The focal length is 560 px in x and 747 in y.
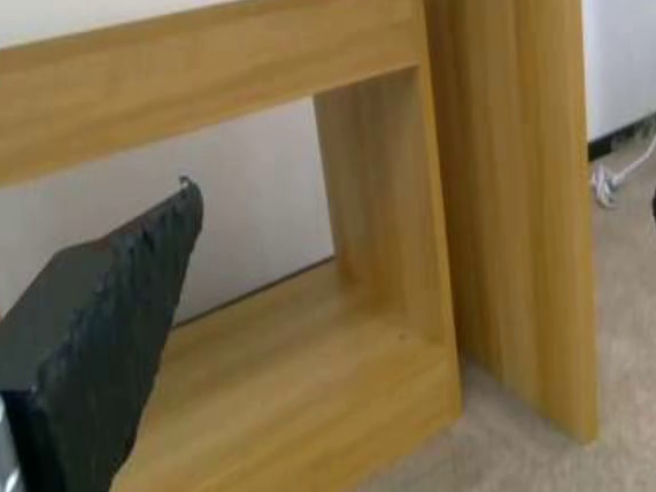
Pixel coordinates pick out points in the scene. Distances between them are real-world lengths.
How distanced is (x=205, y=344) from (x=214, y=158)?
29.5 cm

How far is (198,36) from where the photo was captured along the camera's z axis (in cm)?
57.4

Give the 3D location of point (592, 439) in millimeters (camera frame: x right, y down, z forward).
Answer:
(338, 186, 689)

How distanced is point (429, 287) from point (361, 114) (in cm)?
22.4

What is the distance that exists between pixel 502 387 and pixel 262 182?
57.1 centimetres

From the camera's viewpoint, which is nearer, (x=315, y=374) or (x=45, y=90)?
(x=45, y=90)

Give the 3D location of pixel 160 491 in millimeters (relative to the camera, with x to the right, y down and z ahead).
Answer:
(-189, 210, 670)

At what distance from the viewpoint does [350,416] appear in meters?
0.726

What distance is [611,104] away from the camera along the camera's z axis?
1529mm

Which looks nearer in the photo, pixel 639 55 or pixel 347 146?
pixel 347 146

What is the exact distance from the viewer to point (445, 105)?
0.782 meters

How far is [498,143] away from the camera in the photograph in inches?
27.41

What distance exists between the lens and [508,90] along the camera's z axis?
2.154ft

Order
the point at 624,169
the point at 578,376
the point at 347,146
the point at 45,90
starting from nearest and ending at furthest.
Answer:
the point at 45,90 → the point at 578,376 → the point at 347,146 → the point at 624,169

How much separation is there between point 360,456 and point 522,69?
0.420 meters

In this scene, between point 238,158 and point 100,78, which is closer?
point 100,78

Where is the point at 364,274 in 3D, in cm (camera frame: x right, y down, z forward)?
(6.5, 3.5, 95.7)

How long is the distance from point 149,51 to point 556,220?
1.530ft

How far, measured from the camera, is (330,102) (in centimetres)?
92.5

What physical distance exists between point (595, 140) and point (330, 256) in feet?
2.772

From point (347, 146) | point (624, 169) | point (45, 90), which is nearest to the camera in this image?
point (45, 90)

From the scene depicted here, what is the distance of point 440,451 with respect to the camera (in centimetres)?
74.8

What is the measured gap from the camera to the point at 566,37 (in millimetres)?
563
